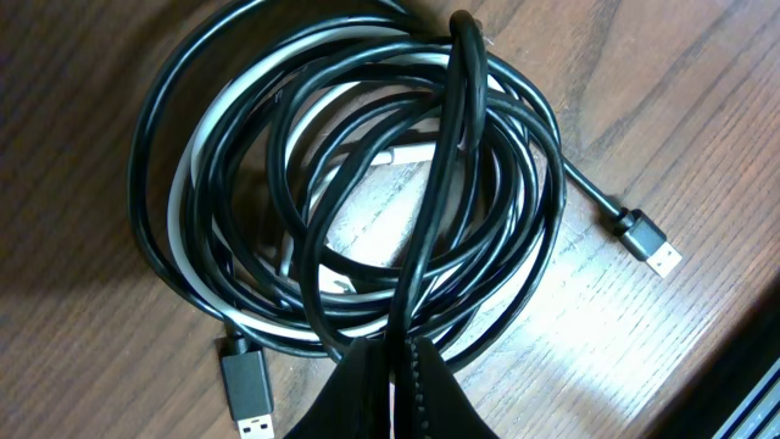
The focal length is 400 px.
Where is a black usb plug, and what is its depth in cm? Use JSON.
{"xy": [245, 372], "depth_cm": 13.6}
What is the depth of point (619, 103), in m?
0.157
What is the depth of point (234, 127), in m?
0.105
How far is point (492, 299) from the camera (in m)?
0.161
